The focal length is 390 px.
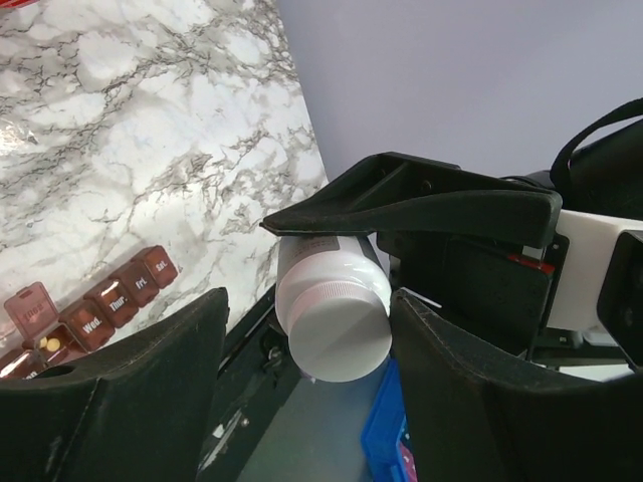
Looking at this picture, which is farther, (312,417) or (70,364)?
(312,417)

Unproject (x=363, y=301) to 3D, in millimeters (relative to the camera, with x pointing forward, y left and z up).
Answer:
(141, -14, -20)

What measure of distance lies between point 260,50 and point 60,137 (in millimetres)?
374

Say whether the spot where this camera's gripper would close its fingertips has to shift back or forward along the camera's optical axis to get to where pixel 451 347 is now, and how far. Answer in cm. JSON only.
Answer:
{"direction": "back", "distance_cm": 6.2}

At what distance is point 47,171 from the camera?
32.6 cm

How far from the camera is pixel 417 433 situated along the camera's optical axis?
10.5 centimetres

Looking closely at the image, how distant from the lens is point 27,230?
0.31 m

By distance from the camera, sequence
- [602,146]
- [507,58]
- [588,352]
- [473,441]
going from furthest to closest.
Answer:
[507,58], [588,352], [602,146], [473,441]

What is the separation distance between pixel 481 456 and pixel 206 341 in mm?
86

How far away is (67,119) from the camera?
34.5 centimetres

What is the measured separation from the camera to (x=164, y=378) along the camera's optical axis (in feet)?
0.30

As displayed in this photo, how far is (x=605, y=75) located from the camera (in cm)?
58.5

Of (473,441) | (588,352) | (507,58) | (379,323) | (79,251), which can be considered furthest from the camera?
(507,58)

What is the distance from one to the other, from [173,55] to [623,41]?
0.62m

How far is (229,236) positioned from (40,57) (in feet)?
0.88

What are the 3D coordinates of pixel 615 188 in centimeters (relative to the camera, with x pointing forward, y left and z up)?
(20.5, -15.3, 3.0)

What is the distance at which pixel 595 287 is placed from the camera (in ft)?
0.55

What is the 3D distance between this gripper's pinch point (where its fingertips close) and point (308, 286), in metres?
0.005

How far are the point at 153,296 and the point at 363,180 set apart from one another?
26.6cm

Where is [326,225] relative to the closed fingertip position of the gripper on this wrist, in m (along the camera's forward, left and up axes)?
(0.027, -0.007, 0.028)

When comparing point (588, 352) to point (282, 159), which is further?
point (282, 159)

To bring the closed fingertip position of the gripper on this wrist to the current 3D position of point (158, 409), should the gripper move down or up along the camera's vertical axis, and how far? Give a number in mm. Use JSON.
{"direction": "down", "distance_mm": 18}

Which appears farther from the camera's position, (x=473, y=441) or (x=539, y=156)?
(x=539, y=156)

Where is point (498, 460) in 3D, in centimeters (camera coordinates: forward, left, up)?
(6.2, -2.8, -3.4)

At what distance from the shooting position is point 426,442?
96 mm

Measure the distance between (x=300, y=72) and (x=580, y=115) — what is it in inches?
19.16

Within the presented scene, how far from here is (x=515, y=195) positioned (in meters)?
0.15
